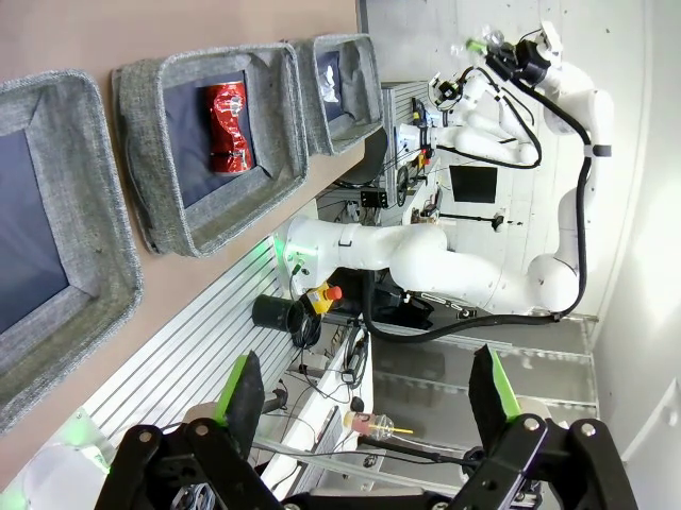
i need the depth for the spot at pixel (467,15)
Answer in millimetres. 2714 millimetres.
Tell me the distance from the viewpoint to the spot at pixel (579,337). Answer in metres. 3.509 metres.
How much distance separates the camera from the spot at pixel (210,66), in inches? 17.3 inches.
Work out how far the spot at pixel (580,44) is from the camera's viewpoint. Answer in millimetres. 2423 millimetres.
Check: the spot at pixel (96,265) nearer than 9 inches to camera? No.
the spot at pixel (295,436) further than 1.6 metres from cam No.
